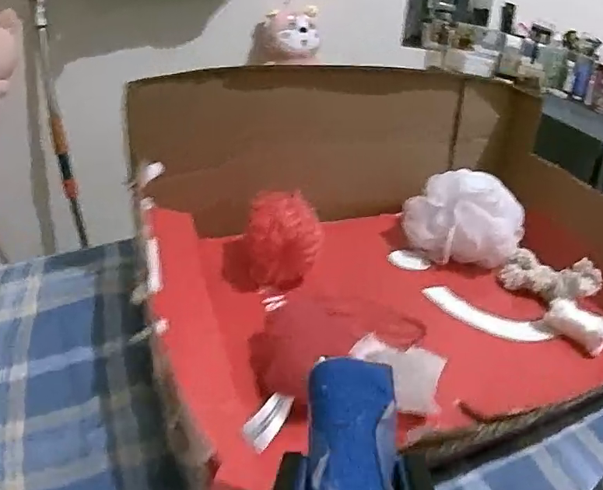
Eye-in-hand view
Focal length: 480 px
Question: Please determine whether point column 167, row 229 is closer to the camera than point column 137, row 396. Return a boolean.
Answer: false

Question: Please determine whether point column 542, row 37 is closer to the camera than point column 32, row 29. Return a boolean.
Answer: false

Question: Please determine whether point column 141, row 8 is closer to the camera than point column 484, row 257. Return a boolean.
Answer: false

Question: how far is it point column 32, row 29 to point column 484, row 257
Answer: about 1.12 metres

Question: Estimate how far point column 542, row 37 lies from point column 167, row 229 in the physical scene.
Answer: about 1.20 metres

